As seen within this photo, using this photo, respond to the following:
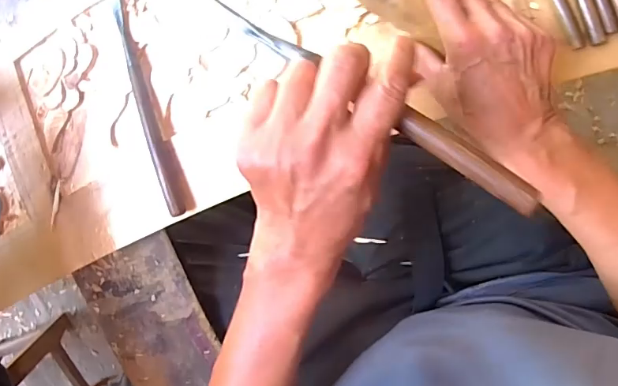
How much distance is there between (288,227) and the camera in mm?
301

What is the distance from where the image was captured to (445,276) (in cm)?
43.4

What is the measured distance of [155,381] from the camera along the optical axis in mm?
569

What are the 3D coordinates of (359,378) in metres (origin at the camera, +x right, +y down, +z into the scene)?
(0.038, 0.149, 0.368)

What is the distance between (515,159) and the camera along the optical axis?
33.6 centimetres

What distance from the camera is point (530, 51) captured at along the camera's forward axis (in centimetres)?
31.8

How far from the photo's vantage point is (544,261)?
42.2 centimetres

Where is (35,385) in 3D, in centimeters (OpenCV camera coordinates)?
(-93.8, 57.6, 132.8)

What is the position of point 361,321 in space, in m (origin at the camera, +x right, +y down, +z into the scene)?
(0.055, 0.138, 0.508)

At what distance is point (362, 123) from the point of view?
0.841ft

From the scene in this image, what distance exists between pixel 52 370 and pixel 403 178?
1365 millimetres

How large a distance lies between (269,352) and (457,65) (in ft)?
0.805

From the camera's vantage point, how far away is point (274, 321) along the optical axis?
327 mm

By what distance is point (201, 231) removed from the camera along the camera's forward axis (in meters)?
0.559

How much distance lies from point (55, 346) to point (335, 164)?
113.5cm
